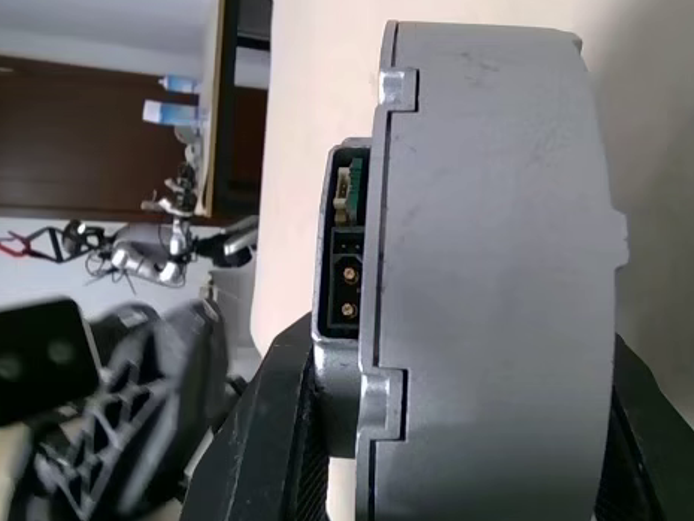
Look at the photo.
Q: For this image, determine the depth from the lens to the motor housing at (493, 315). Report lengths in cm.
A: 6.4 centimeters.
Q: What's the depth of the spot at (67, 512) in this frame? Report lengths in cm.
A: 15.5 centimeters.
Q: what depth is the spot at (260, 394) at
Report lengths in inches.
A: 3.0 inches.
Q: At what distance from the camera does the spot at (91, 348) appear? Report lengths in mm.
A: 211 millimeters.
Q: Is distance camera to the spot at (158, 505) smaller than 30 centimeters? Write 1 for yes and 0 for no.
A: 1
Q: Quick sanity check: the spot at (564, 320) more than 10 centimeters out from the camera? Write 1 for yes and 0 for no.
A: 0
